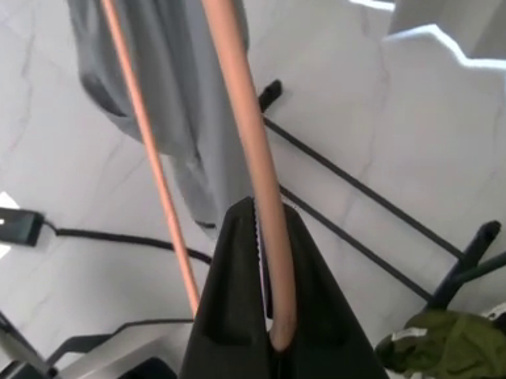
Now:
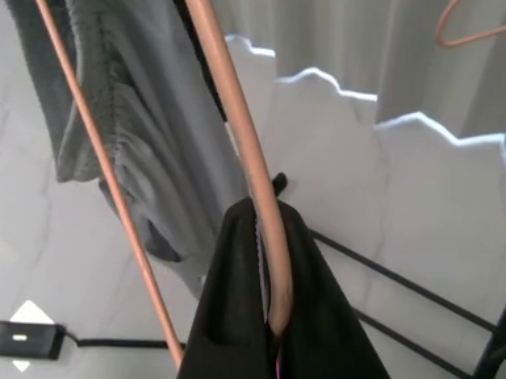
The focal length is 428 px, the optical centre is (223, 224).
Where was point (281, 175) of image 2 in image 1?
[277, 83]
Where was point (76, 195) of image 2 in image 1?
[59, 81]
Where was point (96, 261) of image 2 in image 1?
[78, 152]
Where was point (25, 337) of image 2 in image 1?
[3, 221]
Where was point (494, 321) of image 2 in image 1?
[462, 249]
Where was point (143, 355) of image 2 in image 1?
[125, 250]
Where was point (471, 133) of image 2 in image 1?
[482, 55]
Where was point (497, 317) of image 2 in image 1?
[465, 245]
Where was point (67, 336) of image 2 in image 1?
[46, 224]
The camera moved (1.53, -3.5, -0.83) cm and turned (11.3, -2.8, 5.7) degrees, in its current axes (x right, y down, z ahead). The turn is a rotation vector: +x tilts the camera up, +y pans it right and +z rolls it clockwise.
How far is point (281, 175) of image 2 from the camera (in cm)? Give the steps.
In image 1: (277, 83)
Lens distortion: small
With the camera's turn undone = (277, 83) rotated by (-11.3, 2.8, -5.7) degrees = (286, 166)
Parallax in y = 166 - 175 = -9 px, too small to triangulate
Depth by eye ~ 135.4 cm
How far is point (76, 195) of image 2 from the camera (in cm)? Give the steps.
In image 1: (59, 81)
Lens distortion: small
With the camera's turn undone = (59, 81) rotated by (-11.3, 2.8, -5.7) degrees = (80, 186)
Parallax in y = 186 - 195 = -9 px, too small to triangulate
Depth by eye ~ 156.8 cm
